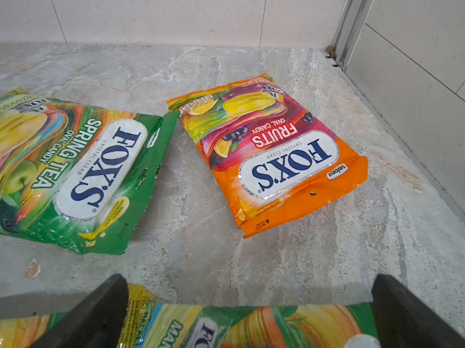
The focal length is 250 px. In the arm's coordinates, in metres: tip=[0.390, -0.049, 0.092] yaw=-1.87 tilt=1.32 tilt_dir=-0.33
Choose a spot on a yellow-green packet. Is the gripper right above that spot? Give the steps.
Yellow-green packet: at (252, 328)
Where the gripper would land: (241, 327)
Offset right in the image ~ 0.005 m
Offset up in the image ~ 0.001 m
Image right, in the arm's axes = (cos(yaw), sin(yaw)) = (cos(-1.87), sin(-1.87)) = (-0.295, -0.956)
Image up, in the arm's axes = (-sin(yaw), cos(yaw)) = (0.956, -0.295)
Move = offset right * image right + offset up * image up = 0.005 * (-0.295, -0.956) + 0.001 * (0.956, -0.295) = (-0.001, -0.005) m
Target = tip + move = (0.390, -0.049) + (-0.001, -0.005) = (0.389, -0.054) m
Length of the move = sqrt((-0.001)**2 + (-0.005)**2) = 0.005 m
Lined up (within 0.02 m)? 0.005 < 0.02, so yes
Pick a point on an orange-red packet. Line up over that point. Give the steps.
Orange-red packet: at (275, 153)
Where the gripper would land: (241, 327)
Offset right in the image ~ 0.024 m
Offset up in the image ~ 0.115 m
Image right, in the arm's axes = (cos(yaw), sin(yaw)) = (cos(-1.87), sin(-1.87)) = (-0.295, -0.956)
Image up, in the arm's axes = (-sin(yaw), cos(yaw)) = (0.956, -0.295)
Move = offset right * image right + offset up * image up = 0.024 * (-0.295, -0.956) + 0.115 * (0.956, -0.295) = (0.103, -0.057) m
Target = tip + move = (0.390, -0.049) + (0.103, -0.057) = (0.493, -0.106) m
Length of the move = sqrt(0.103**2 + (-0.057)**2) = 0.118 m
Lined up before the move (within 0.02 m)? 0.118 >= 0.02, so no
